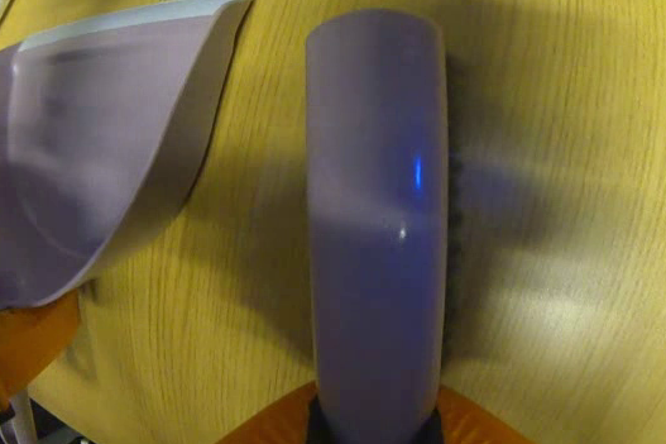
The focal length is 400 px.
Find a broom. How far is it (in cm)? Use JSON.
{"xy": [379, 218], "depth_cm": 9.1}
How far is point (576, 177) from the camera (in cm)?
12.1
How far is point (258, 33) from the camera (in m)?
0.137
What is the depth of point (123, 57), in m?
0.152
